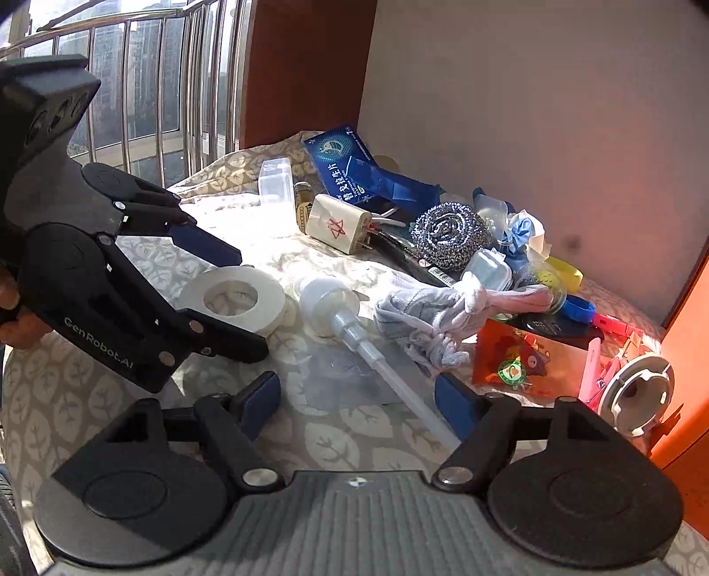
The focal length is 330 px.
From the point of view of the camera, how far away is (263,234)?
27.2 centimetres

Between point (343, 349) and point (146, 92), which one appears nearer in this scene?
point (343, 349)

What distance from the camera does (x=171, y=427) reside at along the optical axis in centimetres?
7.7

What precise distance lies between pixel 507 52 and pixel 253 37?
0.291m

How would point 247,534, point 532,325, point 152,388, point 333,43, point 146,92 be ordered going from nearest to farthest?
point 247,534
point 152,388
point 532,325
point 333,43
point 146,92

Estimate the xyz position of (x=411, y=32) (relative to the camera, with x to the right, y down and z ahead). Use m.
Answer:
(0.072, -0.368, 0.332)

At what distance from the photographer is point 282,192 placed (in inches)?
10.60

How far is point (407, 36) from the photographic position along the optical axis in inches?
13.34

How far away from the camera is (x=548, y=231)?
323 millimetres

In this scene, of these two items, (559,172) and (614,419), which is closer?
(614,419)

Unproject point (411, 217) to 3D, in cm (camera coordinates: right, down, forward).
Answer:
(4.6, -7.5, 27.9)

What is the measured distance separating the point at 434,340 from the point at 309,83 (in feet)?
1.266

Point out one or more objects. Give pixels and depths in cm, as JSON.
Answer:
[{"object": "balcony railing", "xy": [133, 89], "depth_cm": 84.7}]

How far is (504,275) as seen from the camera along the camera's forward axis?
20.0cm

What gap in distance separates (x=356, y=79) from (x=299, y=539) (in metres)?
0.519

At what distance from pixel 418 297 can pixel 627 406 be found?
13.8 cm

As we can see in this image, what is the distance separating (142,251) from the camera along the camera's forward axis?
234 mm

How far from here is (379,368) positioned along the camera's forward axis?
148mm
